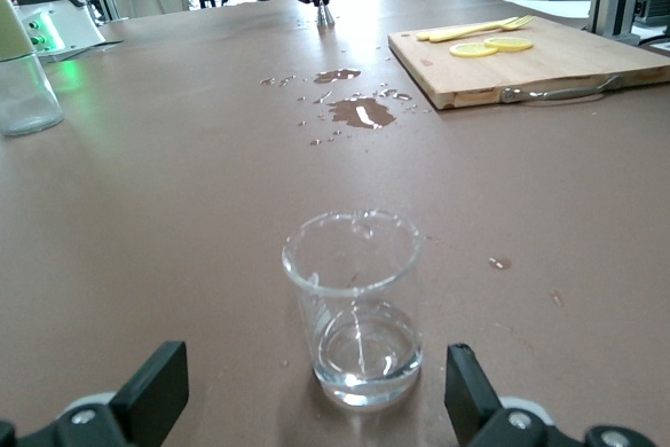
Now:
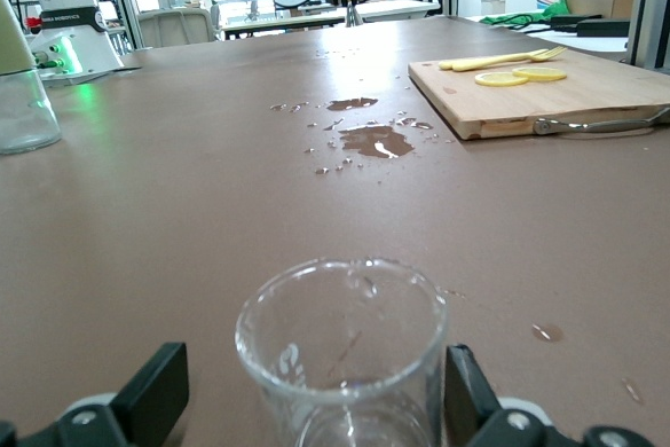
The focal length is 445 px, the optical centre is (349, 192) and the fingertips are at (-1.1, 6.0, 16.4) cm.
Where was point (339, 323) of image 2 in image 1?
[347, 259]
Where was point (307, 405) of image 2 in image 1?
[326, 315]
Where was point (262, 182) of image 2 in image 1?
[263, 154]
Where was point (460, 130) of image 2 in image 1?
[436, 100]
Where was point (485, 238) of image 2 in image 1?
[455, 195]
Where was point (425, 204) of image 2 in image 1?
[406, 168]
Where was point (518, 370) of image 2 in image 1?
[476, 290]
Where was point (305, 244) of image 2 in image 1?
[308, 206]
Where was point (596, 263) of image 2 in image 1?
[542, 210]
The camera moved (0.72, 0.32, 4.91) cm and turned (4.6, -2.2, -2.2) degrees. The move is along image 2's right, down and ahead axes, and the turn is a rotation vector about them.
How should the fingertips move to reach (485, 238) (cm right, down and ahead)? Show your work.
Same point in image 1: (455, 195)
Lens distortion: small
Without the rotation = (455, 195) rotated by (-4.6, 2.2, 2.2) degrees = (473, 235)
Shift in x = 473 - 485 = -12 px
Pixels from centre = 473 - 349 = 124 px
Depth = (focal length * move right - pixels from centre * move ahead) / shift = (445 * 0.72 - 124 * 4.91) / (-12) = (320.4 - 608.84) / (-12) = -288.44 / (-12) = 24.0 cm
Right of the camera = (x - centre x) * depth / focal length = (485 - 349) * 24.0 / 445 = 7.3 cm
Down from the camera = (y - centre y) * depth / focal length = (238 - 192) * 24.0 / 445 = 2.5 cm
From the fingertips = (right, down, depth) - fingertips = (7.3, 2.5, 24.0) - (-1.1, 6.0, 16.4) = (8.4, -3.5, 7.6) cm
Between the fingers? no
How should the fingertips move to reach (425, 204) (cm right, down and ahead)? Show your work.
Same point in image 1: (406, 168)
Lens distortion: small
Without the rotation = (406, 168) rotated by (-4.6, 2.2, 2.2) degrees = (424, 206)
Shift in y = 206 - 204 = 2 px, too small to triangulate
Depth by eye ≈ 27.8 cm
Right of the camera = (x - centre x) * depth / focal length = (425 - 349) * 27.8 / 445 = 4.7 cm
Down from the camera = (y - centre y) * depth / focal length = (204 - 192) * 27.8 / 445 = 0.7 cm
From the fingertips = (right, down, depth) - fingertips = (4.7, 0.7, 27.8) - (-1.1, 6.0, 16.4) = (5.8, -5.3, 11.4) cm
Between the fingers? no
